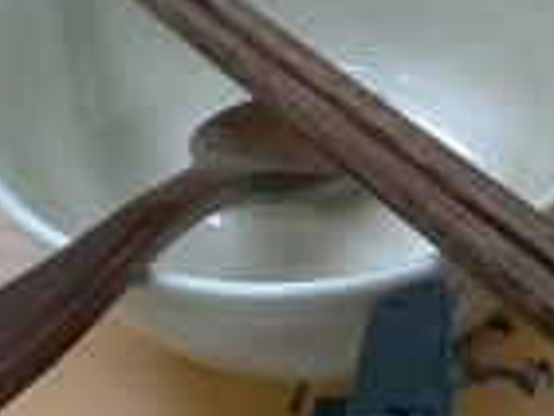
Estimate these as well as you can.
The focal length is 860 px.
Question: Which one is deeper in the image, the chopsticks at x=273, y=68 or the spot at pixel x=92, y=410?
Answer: Probably the spot at pixel x=92, y=410.

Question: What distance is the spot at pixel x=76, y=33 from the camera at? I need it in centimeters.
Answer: 19.2 cm or so.

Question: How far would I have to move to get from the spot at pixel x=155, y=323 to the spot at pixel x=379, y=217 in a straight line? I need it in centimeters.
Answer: About 8.8 cm apart.

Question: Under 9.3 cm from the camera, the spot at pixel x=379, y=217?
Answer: No

